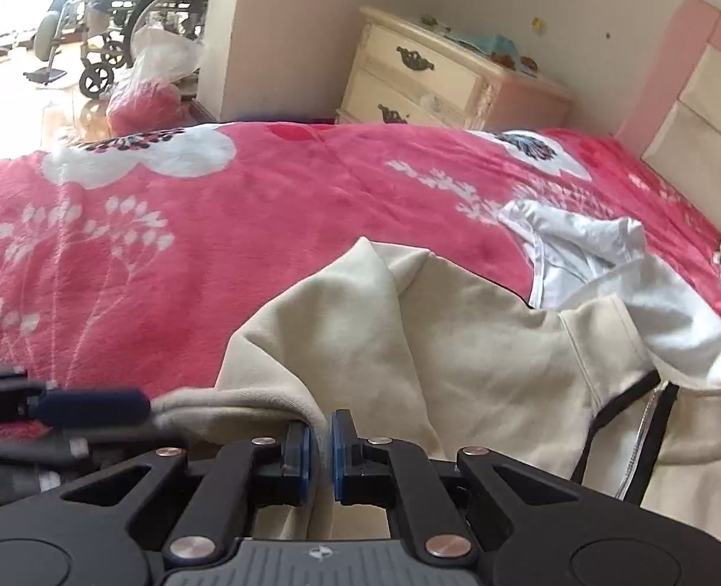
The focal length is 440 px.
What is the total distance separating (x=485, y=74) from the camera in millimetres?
876

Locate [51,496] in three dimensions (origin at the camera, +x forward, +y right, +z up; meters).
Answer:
(0.055, -0.052, -0.034)

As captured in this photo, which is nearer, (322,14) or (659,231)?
(659,231)

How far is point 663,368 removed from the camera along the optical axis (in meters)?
0.270

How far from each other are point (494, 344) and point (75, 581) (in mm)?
282

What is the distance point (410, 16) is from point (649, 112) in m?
0.789

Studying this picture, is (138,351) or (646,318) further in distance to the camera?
(646,318)

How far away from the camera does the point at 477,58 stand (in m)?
0.874

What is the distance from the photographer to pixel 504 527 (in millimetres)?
65

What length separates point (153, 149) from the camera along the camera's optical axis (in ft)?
1.161

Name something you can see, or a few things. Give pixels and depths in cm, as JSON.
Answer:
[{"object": "cream dresser", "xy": [436, 73], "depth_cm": 97.6}, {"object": "cream jacket", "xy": [442, 342], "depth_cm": 27.9}, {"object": "wheelchair", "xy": [132, 14], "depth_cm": 121.5}, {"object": "blanket", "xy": [267, 219], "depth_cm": 32.9}]

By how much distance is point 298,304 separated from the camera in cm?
24.5

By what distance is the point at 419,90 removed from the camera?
1041 mm

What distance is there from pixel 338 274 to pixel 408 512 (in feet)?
0.717

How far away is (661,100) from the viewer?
31.59 inches

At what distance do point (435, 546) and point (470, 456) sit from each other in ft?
0.104

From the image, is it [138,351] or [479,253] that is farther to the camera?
[479,253]

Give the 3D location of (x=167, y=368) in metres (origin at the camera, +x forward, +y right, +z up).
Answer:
(0.218, -0.104, -0.040)
